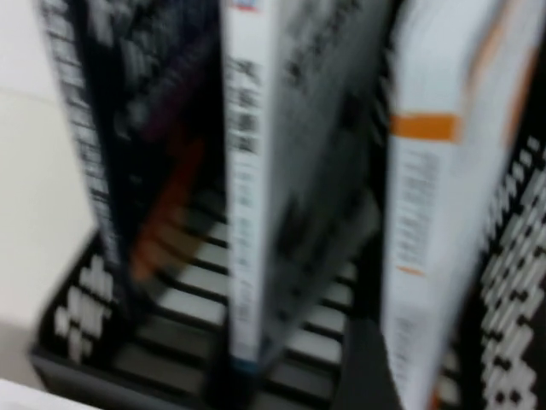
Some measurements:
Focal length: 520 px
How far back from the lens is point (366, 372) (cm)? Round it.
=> 9 cm
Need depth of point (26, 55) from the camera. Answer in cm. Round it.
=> 44 cm
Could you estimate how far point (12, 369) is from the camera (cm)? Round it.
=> 31 cm
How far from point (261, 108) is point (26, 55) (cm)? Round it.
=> 34 cm
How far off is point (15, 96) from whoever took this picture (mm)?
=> 446 mm
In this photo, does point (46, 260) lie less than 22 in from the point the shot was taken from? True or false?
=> true
